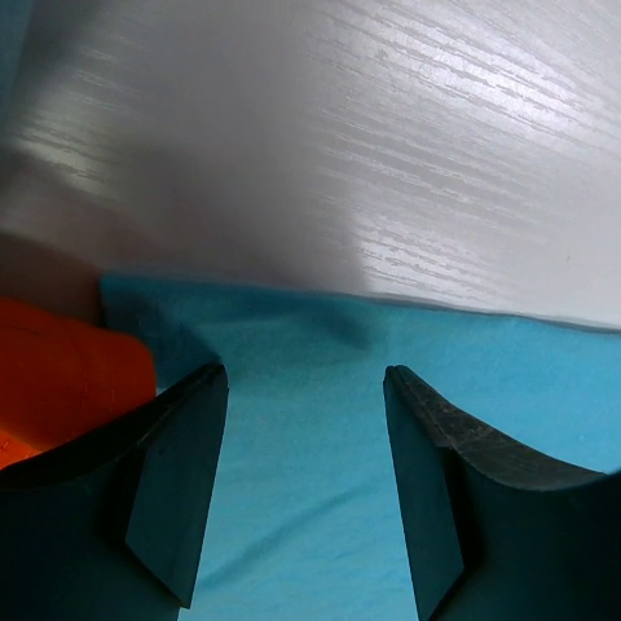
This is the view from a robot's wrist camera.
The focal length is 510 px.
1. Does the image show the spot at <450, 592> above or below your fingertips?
below
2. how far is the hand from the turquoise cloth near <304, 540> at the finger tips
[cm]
10.7
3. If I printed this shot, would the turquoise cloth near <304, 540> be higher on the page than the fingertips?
no
